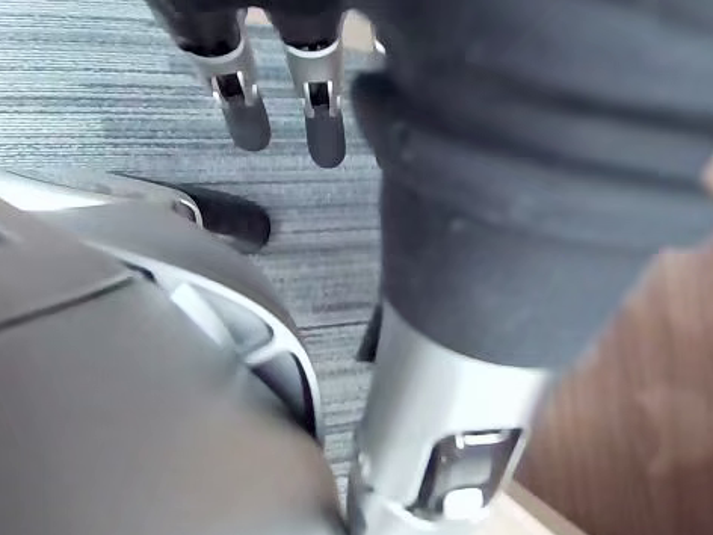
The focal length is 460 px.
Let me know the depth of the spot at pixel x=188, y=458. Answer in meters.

0.074m

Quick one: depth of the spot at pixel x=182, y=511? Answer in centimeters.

6.9cm

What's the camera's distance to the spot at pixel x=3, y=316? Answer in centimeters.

5.8cm

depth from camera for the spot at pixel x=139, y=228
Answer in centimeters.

7.8cm

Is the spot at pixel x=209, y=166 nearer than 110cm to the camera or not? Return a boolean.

true

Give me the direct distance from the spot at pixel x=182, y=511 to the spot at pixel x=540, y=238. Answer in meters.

0.062m

